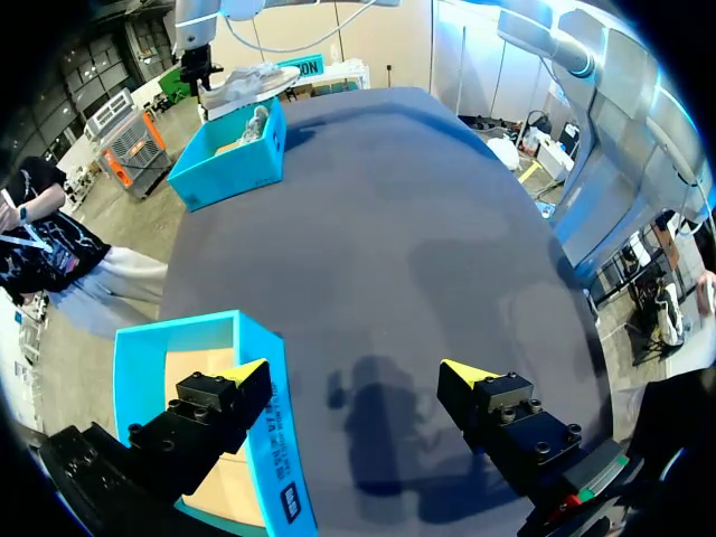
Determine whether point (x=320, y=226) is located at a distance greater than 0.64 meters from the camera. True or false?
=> False
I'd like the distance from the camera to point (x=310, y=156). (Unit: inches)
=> 24.1 inches
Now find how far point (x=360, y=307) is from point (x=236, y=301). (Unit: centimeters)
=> 23.9 centimeters
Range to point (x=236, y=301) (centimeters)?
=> 41.4 centimeters
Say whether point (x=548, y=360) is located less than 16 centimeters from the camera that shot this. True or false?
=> False
